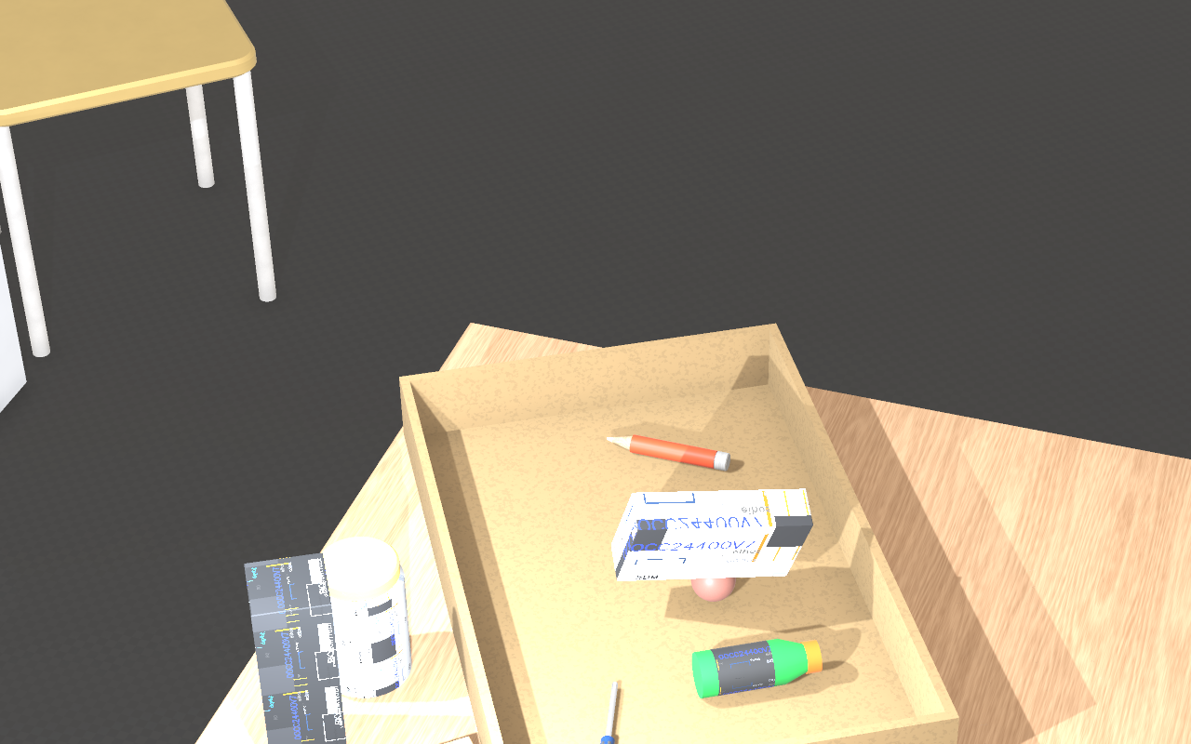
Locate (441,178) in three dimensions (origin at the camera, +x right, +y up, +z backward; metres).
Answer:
(-0.272, 0.343, -4.511)

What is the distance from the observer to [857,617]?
2.417m

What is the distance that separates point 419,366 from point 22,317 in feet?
2.226

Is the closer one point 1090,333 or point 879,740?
point 879,740

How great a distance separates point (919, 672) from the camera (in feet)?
7.472

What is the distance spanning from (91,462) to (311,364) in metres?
0.397

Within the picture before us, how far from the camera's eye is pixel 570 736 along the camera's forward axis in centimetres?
229.9

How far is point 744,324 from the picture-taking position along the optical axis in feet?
13.585

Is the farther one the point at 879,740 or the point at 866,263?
the point at 866,263

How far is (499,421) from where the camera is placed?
2.665 m

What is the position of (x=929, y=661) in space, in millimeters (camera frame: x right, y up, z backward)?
(296, -257, -2264)

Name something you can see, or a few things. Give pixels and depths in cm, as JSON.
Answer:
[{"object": "jar", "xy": [368, 616], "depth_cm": 228.0}, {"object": "box", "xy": [711, 534], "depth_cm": 233.3}]

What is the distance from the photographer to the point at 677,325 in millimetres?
4142

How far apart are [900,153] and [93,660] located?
70.21 inches

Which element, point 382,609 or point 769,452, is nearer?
point 382,609

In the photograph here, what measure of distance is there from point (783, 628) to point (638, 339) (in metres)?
1.732

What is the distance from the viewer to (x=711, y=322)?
4.147 metres

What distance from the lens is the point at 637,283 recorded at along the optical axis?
4.239 metres
